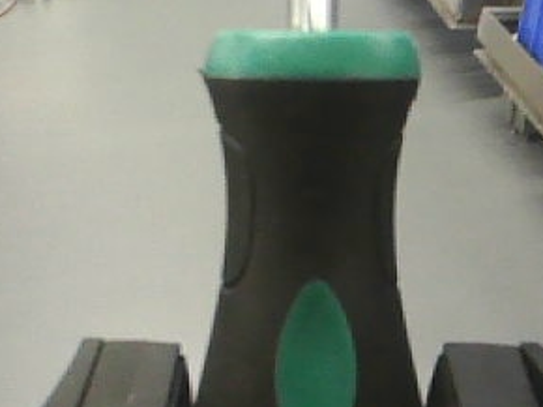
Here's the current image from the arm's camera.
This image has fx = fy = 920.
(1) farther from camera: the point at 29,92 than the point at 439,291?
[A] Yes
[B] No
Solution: A
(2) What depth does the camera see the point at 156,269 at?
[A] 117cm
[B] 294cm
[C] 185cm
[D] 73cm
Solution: C
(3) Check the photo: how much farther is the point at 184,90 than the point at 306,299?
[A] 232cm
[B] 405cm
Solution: A
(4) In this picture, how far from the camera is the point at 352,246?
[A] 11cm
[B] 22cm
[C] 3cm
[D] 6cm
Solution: A
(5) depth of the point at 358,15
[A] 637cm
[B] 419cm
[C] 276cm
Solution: C
